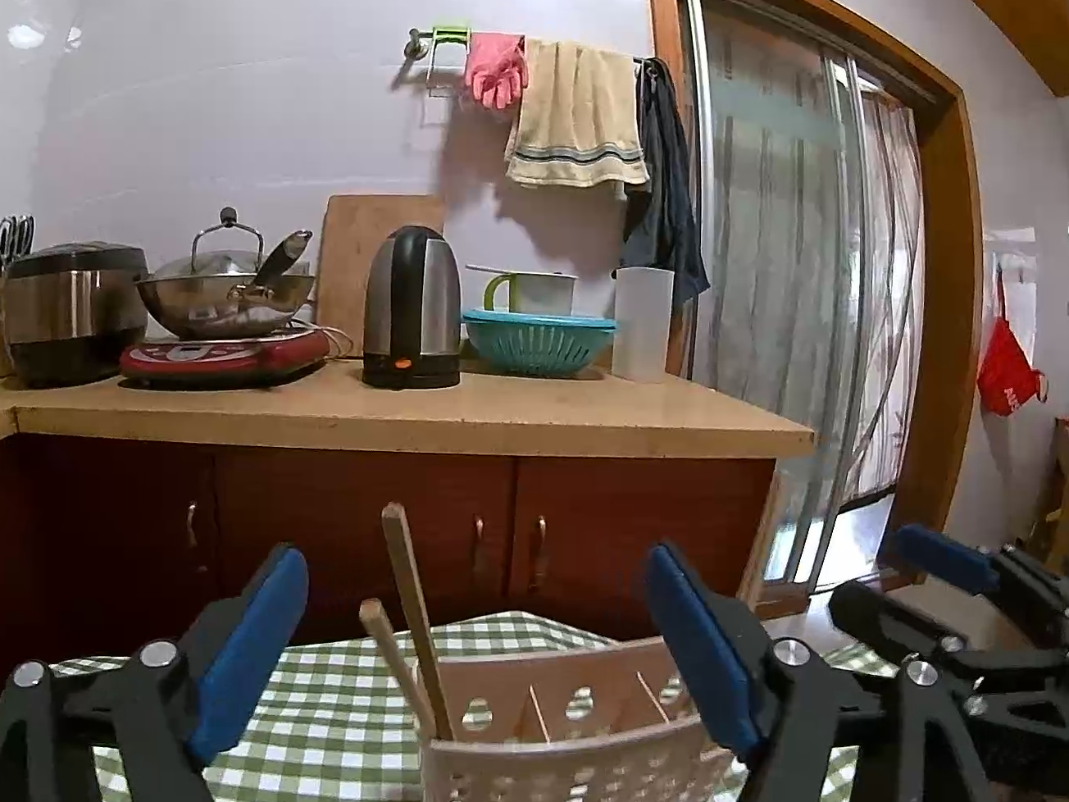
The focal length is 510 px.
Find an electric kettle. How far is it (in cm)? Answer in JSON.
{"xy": [412, 308], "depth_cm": 67.6}
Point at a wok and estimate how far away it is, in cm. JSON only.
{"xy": [224, 292], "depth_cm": 67.4}
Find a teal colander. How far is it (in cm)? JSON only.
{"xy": [535, 341], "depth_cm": 83.8}
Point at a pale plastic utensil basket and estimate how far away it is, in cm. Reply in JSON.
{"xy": [560, 799], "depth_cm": 19.2}
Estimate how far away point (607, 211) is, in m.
1.07
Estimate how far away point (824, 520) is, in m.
1.44
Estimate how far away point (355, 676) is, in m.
0.41
